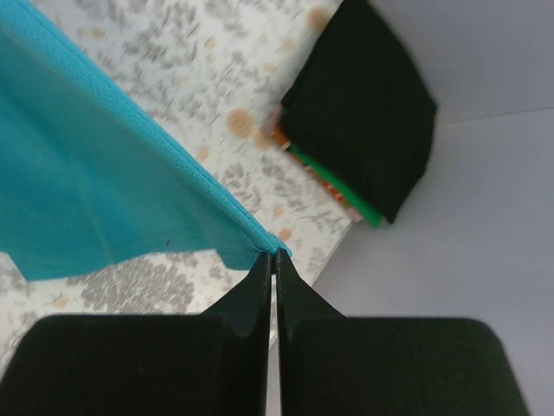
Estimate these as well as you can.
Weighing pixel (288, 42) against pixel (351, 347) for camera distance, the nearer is pixel (351, 347).
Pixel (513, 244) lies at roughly 16in from the camera.
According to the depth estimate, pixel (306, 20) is 20in from the camera.
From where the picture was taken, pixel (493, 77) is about 19in away.
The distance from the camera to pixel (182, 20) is 16in.
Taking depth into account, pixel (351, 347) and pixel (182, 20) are 19in apart.
